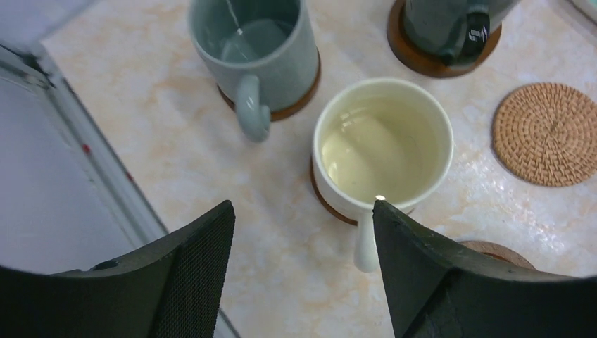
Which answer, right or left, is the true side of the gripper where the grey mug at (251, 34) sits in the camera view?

left

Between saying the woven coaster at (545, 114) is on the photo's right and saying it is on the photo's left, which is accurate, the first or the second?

the first

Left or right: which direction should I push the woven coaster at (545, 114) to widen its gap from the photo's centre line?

right

